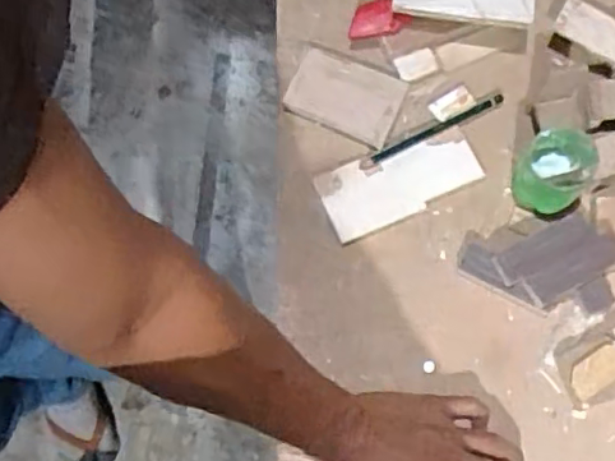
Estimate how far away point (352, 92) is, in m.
0.642
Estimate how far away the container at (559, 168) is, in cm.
59.9
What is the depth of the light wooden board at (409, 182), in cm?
64.2
